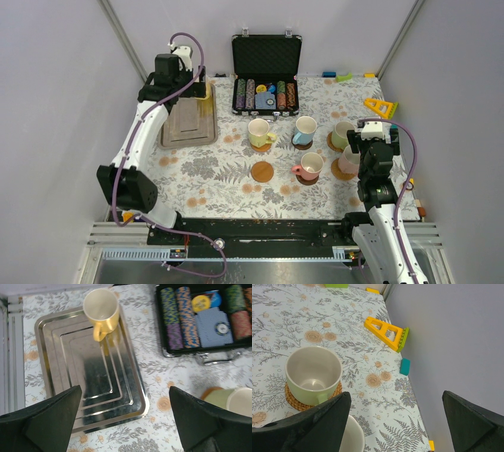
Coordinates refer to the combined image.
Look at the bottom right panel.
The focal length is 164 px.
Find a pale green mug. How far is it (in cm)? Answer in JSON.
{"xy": [312, 373], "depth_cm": 31.2}
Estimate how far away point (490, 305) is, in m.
0.32
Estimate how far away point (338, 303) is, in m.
0.50
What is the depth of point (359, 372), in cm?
41.2
